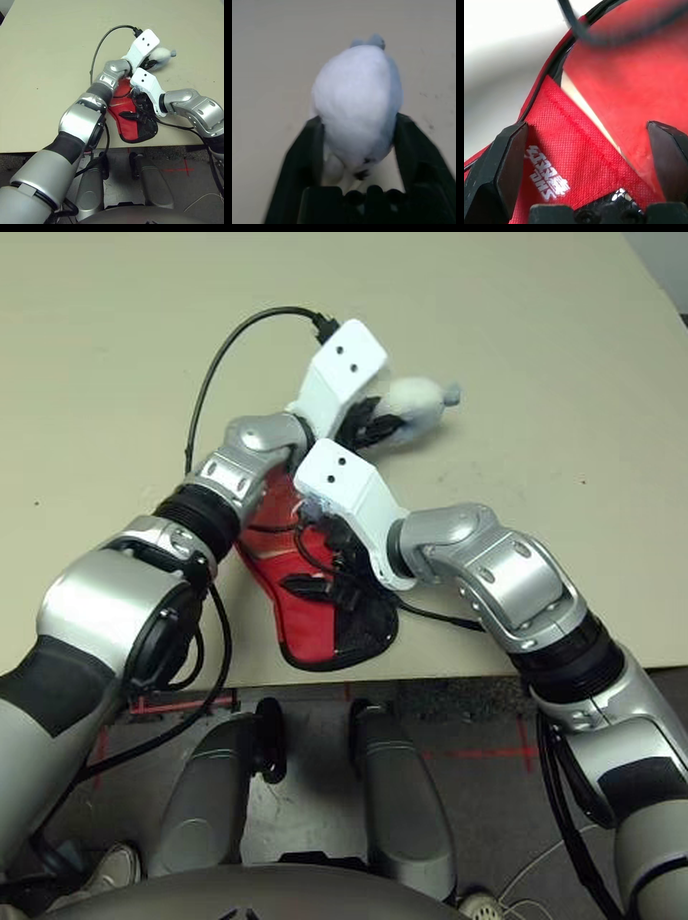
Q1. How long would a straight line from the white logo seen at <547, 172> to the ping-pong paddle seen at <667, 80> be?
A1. Roughly 9.5cm.

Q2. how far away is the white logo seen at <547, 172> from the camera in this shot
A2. Roughly 12.3cm.

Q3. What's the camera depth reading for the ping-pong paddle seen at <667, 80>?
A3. Roughly 13.3cm.

